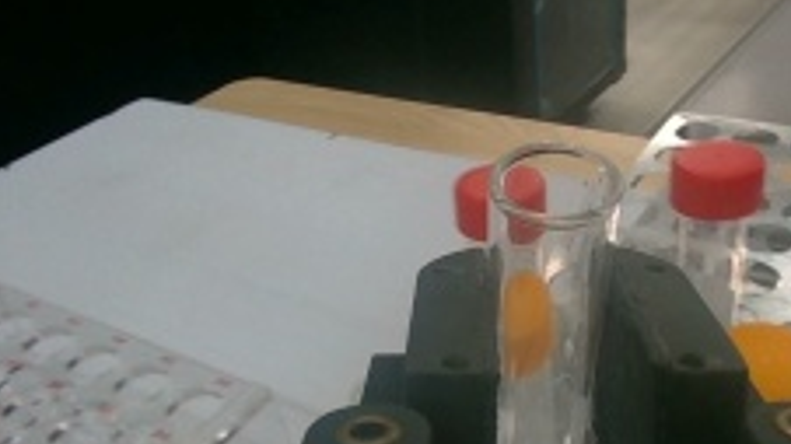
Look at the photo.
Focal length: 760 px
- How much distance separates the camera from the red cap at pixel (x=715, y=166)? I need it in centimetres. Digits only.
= 17.0
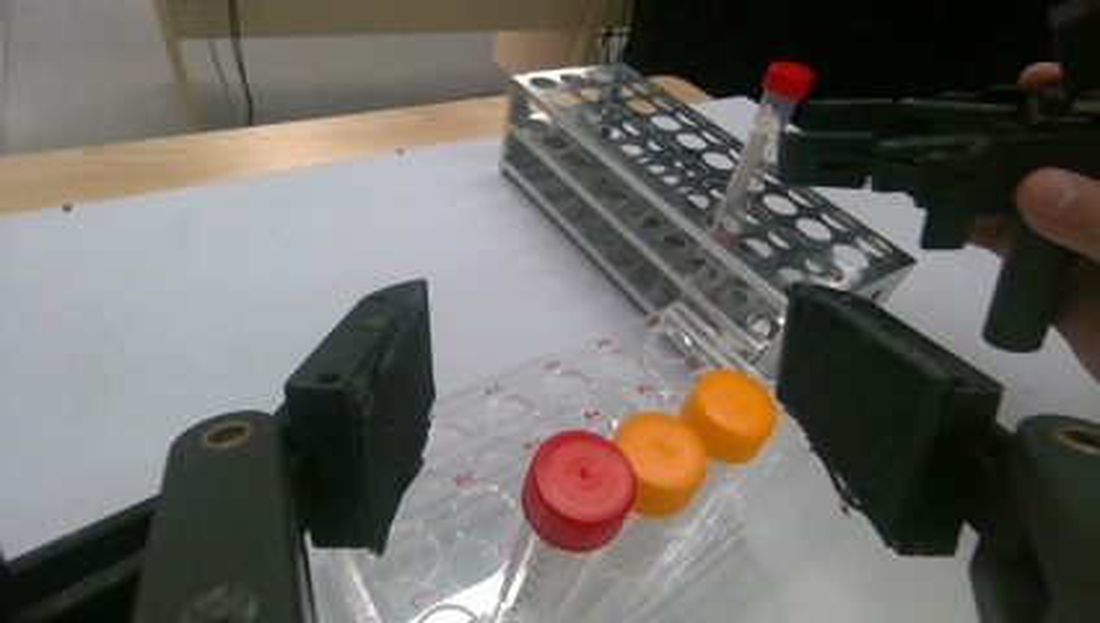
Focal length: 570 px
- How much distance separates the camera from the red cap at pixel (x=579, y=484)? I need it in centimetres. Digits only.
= 10.5
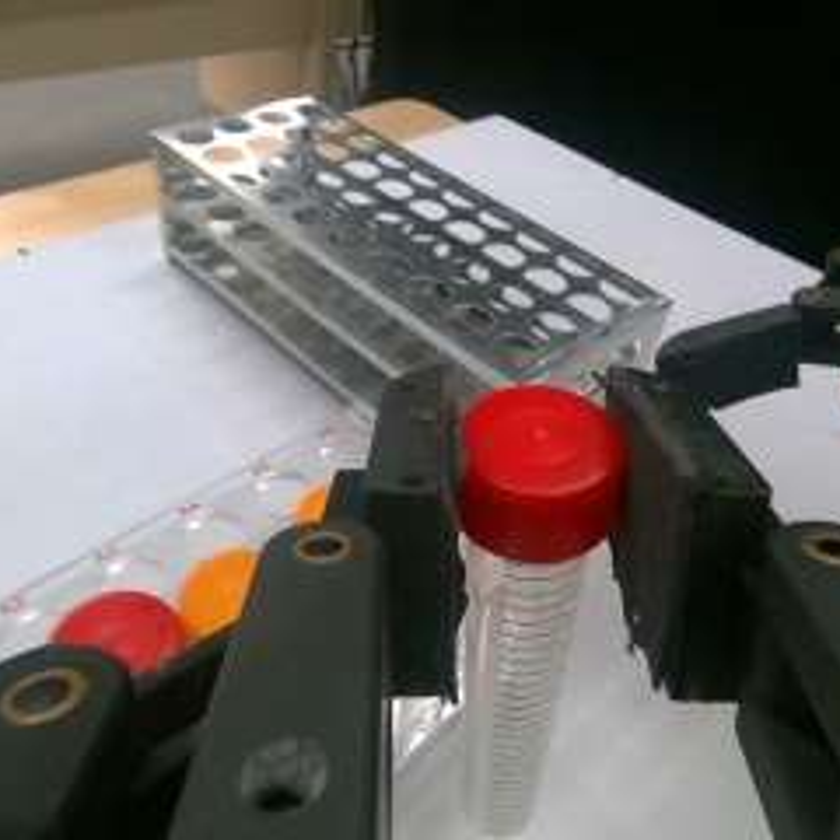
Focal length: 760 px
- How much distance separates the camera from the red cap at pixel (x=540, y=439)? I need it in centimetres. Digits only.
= 10.2
